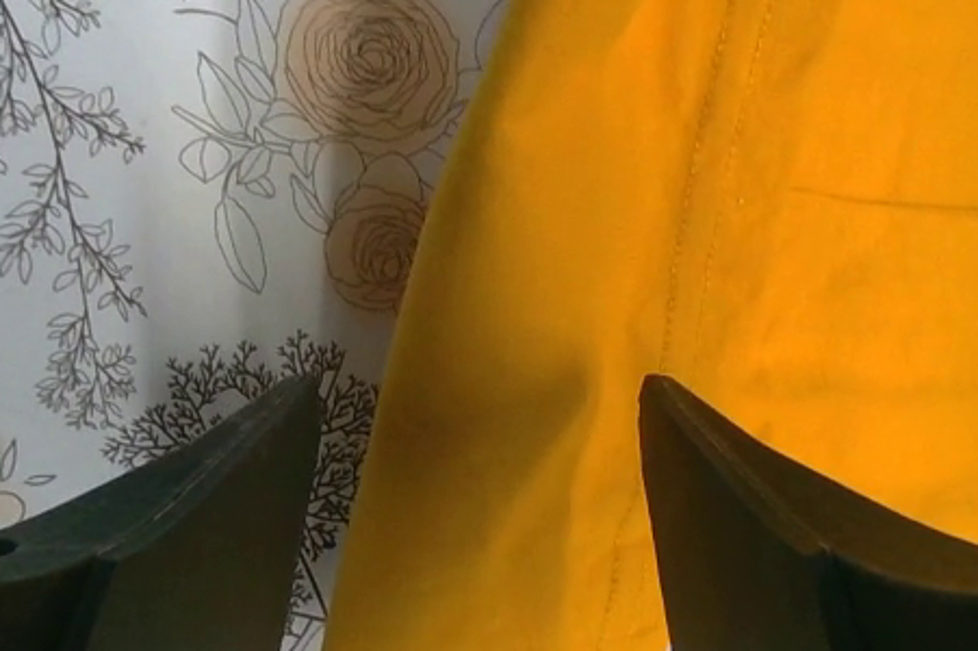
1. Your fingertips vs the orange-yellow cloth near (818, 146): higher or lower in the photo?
lower
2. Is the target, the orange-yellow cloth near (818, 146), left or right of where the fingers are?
right
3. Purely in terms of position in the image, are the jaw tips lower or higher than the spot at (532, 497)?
higher
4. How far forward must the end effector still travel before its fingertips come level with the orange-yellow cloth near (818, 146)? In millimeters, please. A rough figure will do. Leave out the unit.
85
